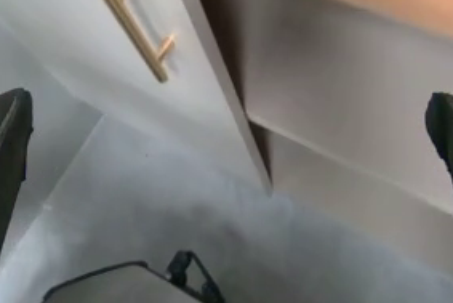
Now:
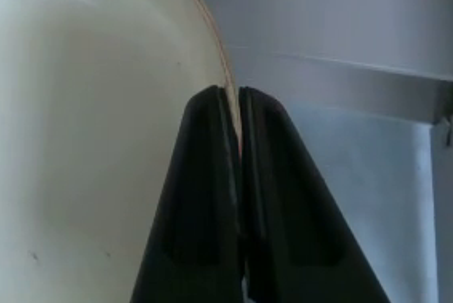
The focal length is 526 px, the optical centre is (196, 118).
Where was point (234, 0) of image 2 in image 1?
[349, 110]
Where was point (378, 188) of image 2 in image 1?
out of view
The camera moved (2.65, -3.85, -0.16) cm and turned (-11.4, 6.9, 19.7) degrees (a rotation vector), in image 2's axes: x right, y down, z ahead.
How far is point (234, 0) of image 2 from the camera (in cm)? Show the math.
In image 1: (349, 110)
Lens distortion: small
With the camera's turn undone = (349, 110) rotated by (11.4, -6.9, -19.7) degrees = (257, -34)
Shift in y = -34 - 0 = -34 px
Pixels from centre = -34 - 118 = -152 px
Depth = (focal length · move down - pixels from centre · move ahead) / shift = (526 · (-3.85) - (-152) · (-0.16)) / (-34) = (-2025.1 - 24.32) / (-34) = -2049.42 / (-34) = 60.3 cm
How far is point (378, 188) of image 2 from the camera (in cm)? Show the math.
In image 1: out of view, so can't triangulate
Depth ≈ 92.1 cm
